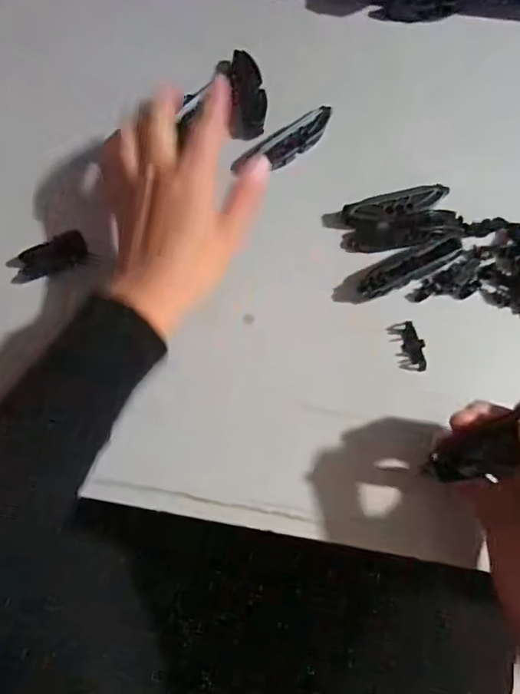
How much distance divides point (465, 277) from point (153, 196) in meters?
0.221

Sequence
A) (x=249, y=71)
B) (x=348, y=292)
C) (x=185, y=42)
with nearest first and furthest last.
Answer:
(x=348, y=292)
(x=249, y=71)
(x=185, y=42)

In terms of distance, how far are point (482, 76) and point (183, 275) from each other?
701 millimetres

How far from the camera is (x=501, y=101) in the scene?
0.775m

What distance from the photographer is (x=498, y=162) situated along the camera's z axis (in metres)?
0.801

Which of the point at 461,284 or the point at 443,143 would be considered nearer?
the point at 461,284

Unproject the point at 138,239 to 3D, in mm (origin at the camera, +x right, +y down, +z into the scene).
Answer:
(-71, -63, 304)

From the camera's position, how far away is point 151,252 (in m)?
0.296

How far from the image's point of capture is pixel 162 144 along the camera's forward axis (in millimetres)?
317

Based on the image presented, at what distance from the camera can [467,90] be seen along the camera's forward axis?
79.3 cm

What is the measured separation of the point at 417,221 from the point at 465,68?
56.1 centimetres

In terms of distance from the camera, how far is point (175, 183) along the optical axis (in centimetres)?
30.2

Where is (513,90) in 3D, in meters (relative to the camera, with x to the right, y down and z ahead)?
(0.370, -0.374, 0.759)

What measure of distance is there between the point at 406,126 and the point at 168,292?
27.81 inches

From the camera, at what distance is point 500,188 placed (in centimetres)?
80.6

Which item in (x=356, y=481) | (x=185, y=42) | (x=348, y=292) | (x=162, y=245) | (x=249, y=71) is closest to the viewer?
(x=162, y=245)

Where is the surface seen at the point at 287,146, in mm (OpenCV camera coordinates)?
(21, -152, 395)

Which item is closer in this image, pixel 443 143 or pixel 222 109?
pixel 222 109

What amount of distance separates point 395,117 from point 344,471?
28.14 inches

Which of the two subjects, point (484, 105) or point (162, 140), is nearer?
point (162, 140)

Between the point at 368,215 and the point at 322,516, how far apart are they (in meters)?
0.212

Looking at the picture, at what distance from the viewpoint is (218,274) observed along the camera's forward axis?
1.054 ft

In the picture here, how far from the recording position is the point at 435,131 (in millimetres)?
839
